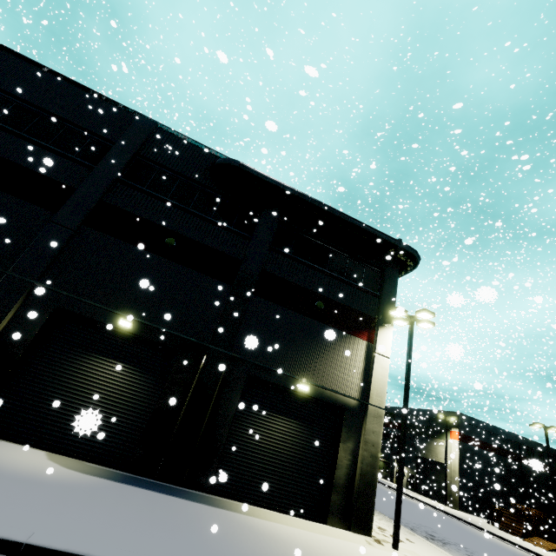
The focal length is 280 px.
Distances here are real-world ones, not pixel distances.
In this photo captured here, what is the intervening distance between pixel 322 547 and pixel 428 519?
19.7m

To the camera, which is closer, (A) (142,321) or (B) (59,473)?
(B) (59,473)

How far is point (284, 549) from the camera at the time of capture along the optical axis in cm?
764

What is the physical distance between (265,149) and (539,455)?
5785cm

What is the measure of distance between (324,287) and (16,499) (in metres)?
12.9

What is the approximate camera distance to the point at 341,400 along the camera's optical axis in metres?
13.1

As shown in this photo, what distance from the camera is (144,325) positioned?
1151cm

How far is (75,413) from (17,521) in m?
5.50

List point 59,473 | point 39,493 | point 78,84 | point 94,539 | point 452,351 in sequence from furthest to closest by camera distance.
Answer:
point 78,84, point 59,473, point 39,493, point 94,539, point 452,351

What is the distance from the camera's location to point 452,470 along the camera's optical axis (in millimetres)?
35125

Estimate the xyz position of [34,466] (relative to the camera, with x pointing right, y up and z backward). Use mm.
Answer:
(-6728, -5217, -7676)

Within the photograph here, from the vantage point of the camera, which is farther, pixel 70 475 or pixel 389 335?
pixel 389 335

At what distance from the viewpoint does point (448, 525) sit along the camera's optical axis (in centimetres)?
2225

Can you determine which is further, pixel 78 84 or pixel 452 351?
pixel 78 84

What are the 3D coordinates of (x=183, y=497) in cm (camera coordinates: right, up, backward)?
(-306, -712, -902)

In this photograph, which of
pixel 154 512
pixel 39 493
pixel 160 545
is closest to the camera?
pixel 160 545

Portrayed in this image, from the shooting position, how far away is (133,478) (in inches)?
364

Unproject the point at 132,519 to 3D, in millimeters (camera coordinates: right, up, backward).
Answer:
(-3462, -5735, -6613)

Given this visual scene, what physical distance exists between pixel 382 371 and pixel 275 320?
6110mm

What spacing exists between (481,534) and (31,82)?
43.2 metres

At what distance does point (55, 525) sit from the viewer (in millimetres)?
5422

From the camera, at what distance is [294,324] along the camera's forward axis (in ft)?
45.0

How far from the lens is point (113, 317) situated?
36.9ft
